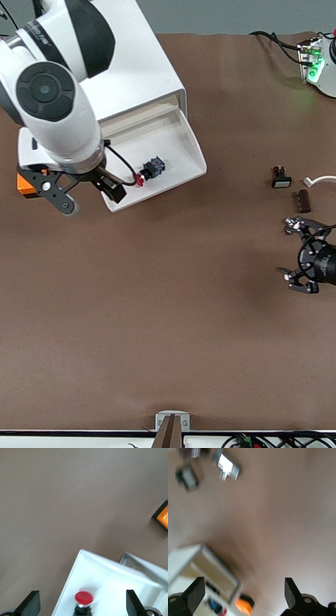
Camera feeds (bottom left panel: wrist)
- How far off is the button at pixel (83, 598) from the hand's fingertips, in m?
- About 0.146 m.
